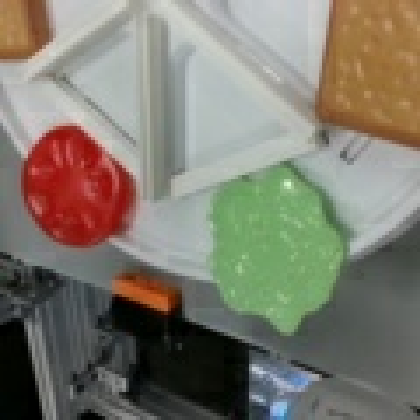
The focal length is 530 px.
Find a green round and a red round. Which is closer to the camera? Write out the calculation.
Green round: at (278, 257), depth ≈ 23.1 cm
Red round: at (78, 197), depth ≈ 28.4 cm
Compare the depths: 23.1 < 28.4
Closer to the camera: green round
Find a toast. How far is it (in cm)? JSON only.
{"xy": [372, 75], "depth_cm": 17.6}
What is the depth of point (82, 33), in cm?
23.2
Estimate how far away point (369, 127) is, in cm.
18.3
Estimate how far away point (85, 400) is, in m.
0.683
